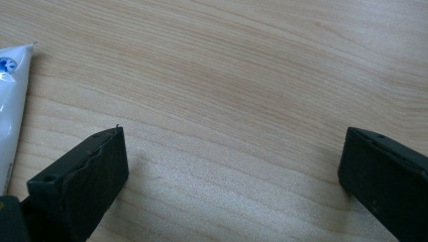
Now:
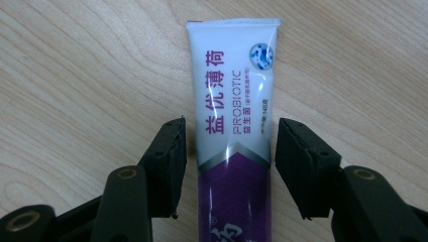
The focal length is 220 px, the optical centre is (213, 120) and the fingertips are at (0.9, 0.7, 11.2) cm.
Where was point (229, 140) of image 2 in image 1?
out of view
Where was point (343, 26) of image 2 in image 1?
[107, 41]
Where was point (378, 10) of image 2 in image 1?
[137, 26]
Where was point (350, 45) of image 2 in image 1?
[114, 52]
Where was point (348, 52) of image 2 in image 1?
[112, 57]
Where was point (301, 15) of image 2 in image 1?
[70, 41]
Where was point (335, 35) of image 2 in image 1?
[100, 48]
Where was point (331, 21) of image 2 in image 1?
[97, 40]
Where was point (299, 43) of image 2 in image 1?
[66, 60]
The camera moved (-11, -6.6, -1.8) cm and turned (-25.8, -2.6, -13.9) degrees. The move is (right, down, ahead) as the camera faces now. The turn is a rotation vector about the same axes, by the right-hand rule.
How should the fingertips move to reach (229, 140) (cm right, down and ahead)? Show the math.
In image 1: out of view, so can't triangulate
Depth ≈ 9.8 cm
Right of the camera = (x − centre x) × depth ÷ focal length = (229 − 213) × 9.8 ÷ 220 = 0.7 cm
Down from the camera = (y − centre y) × depth ÷ focal length = (140 − 120) × 9.8 ÷ 220 = 0.9 cm
Offset = (right, down, depth) − fingertips = (0.7, 0.9, 9.8) − (0.9, 0.7, 11.2) = (-0.2, 0.2, -1.4) cm
Between the fingers? yes
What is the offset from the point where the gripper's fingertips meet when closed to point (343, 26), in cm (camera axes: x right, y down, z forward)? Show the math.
In image 1: (107, 41)
Lens distortion: small
Corrected for the turn = (107, 41) rotated by (25.8, 2.6, 13.9) degrees = (126, -135)
Shift in x = 126 − 343 = -217 px
Pixels from centre = 126 − 213 = -87 px
Depth = (focal length × move right − pixels from centre × move ahead) ÷ shift = (220 × (-11) − (-87) × (-1.8)) ÷ (-217) = (-2420 − 156.6) ÷ (-217) = -2576.6 ÷ (-217) = 11.9 cm
Right of the camera = (x − centre x) × depth ÷ focal length = (343 − 213) × 11.9 ÷ 220 = 7.0 cm
Down from the camera = (y − centre y) × depth ÷ focal length = (26 − 120) × 11.9 ÷ 220 = -5.1 cm
Offset = (right, down, depth) − fingertips = (7.0, -5.1, 11.9) − (0.9, 0.7, 11.2) = (6.1, -5.8, 0.7) cm
Between the fingers? no
